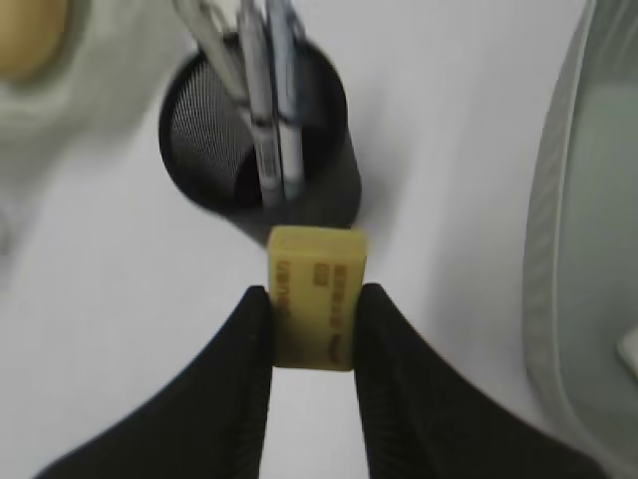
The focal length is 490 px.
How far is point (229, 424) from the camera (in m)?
0.067
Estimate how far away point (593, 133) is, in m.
0.261
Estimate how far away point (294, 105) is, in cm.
20.7
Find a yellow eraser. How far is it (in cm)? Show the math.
Position in the image: (316, 293)
Edges: (269, 295), (357, 300)
Span in the image = sqrt((357 - 269)^2 + (300 - 295)^2) = 88 px
Physical span: about 1.9 cm
Depth = focal length * physical span / span in the image = 490 * 1.9 / 88 = 10.6 cm
